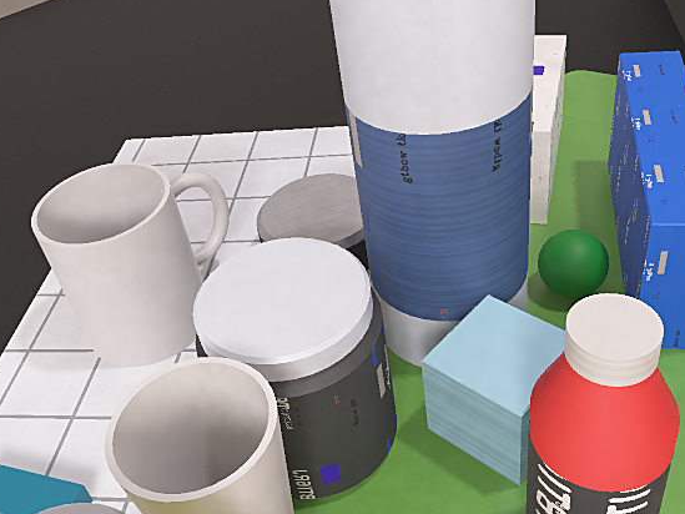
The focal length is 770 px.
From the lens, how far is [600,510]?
283 mm

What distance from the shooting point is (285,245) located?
37.2 centimetres

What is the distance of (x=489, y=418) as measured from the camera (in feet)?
1.173

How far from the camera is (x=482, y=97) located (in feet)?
1.066

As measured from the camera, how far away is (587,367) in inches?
9.99

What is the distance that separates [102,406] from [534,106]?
321mm

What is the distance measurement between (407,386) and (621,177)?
18.7 cm

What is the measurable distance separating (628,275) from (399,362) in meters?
0.139

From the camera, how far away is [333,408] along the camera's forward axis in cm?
33.9

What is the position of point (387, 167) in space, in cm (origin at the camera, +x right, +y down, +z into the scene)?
(2.1, -4.1, 35.5)

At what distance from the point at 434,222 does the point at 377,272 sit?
61 millimetres

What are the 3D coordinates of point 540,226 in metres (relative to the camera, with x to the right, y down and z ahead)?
(0.131, -0.020, 0.516)

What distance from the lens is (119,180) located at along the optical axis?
472 millimetres

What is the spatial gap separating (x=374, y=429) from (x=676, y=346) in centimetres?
17.7

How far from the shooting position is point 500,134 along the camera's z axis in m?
0.341

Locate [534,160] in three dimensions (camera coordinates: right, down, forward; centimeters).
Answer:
(12.0, -6.0, 48.6)

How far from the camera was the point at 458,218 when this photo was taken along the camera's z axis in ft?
1.190
